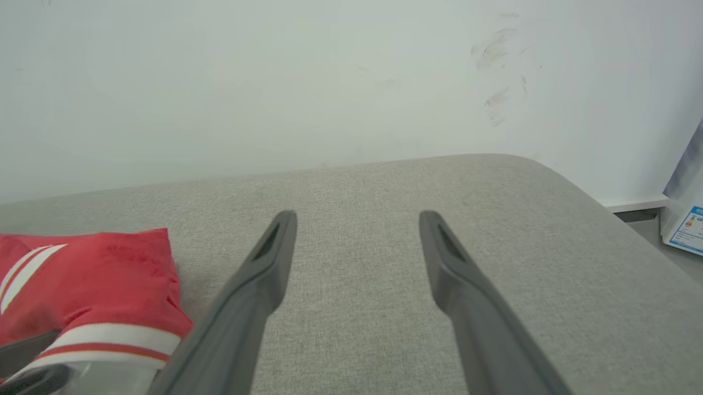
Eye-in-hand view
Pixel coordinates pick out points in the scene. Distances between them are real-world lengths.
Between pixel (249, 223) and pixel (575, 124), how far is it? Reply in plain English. Between pixel (575, 124) and pixel (249, 223), the distance is 69 centimeters.
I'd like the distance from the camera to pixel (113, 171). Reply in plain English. From the lens, pixel (113, 171) is about 62 centimeters away.
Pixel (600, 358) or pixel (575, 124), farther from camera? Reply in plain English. In terms of distance to the camera, between pixel (600, 358) and pixel (575, 124) the larger belongs to pixel (575, 124).
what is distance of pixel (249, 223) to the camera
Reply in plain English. The estimated depth of pixel (249, 223) from the camera is 32 centimeters.
